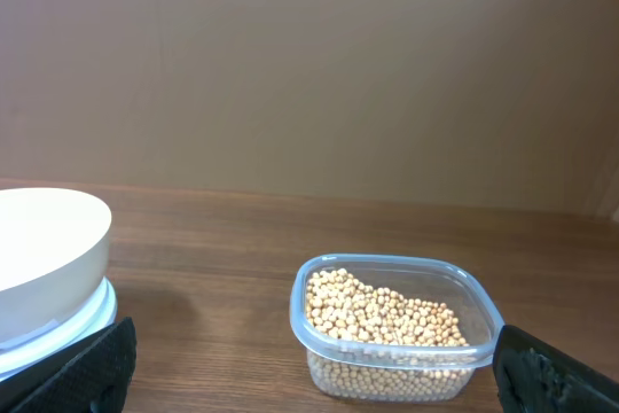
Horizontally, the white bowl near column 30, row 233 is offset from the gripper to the left.
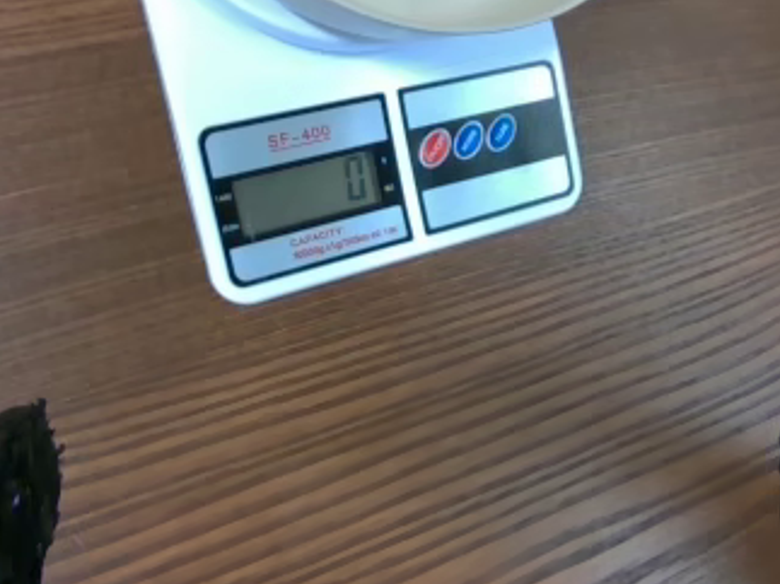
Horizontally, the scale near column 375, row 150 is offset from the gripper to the left.
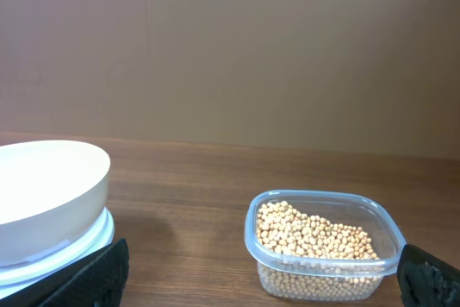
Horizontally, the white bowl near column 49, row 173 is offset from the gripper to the left.
